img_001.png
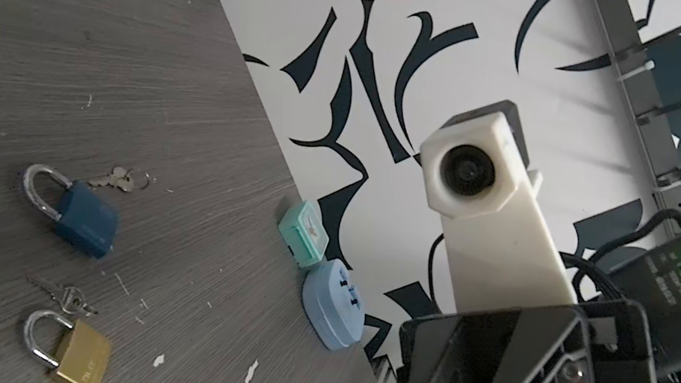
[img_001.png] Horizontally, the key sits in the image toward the left.
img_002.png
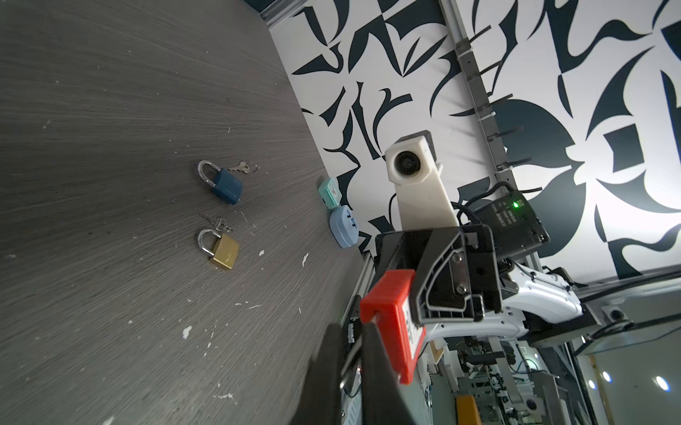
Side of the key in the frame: left.
